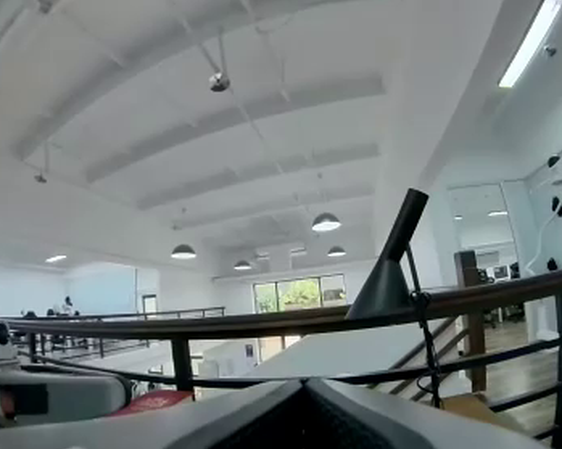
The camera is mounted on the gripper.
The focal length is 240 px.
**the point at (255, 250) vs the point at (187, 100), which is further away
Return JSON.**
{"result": "point at (255, 250)"}

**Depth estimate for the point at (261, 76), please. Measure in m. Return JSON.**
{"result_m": 3.09}

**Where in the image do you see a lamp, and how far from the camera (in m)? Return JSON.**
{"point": [392, 266], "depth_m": 0.49}

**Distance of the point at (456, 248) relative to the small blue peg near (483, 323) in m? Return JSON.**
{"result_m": null}

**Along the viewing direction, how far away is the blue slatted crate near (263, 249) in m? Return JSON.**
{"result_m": null}

